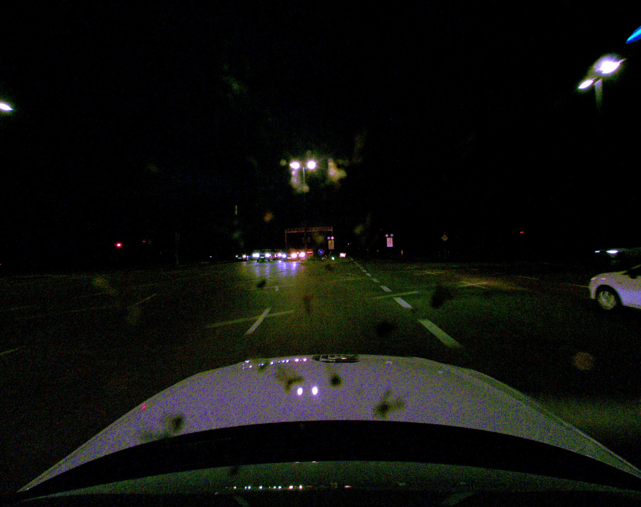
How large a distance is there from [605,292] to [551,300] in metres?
1.44

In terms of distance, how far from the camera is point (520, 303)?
296 inches

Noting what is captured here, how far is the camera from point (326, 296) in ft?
30.5

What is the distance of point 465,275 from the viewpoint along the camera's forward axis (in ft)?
50.2

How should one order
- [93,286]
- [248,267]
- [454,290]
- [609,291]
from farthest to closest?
[248,267] → [93,286] → [454,290] → [609,291]

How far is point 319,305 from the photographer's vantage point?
7.88 m

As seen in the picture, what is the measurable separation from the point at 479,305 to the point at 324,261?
25556 millimetres

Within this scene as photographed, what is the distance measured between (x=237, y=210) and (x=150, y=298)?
1003 inches

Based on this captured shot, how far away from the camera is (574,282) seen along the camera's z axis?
11.4 metres

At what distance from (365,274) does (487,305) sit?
9.64 metres

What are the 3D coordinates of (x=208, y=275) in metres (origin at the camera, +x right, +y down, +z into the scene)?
(-7.21, 1.38, 18.94)

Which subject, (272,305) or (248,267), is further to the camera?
(248,267)

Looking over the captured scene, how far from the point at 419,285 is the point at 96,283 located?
15.6 meters

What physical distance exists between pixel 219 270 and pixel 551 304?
21.2 meters

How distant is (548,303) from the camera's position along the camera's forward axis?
7372 mm

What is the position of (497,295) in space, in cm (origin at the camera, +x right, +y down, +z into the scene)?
(559, 130, 894)

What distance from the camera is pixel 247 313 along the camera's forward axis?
712cm

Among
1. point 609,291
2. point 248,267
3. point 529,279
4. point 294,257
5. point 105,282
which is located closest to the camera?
point 609,291

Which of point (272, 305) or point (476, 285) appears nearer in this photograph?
point (272, 305)

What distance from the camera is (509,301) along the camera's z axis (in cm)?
785

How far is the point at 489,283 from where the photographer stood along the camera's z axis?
1172cm

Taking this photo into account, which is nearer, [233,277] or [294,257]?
[233,277]

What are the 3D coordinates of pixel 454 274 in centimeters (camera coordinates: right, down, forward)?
(738, 116, 1557)
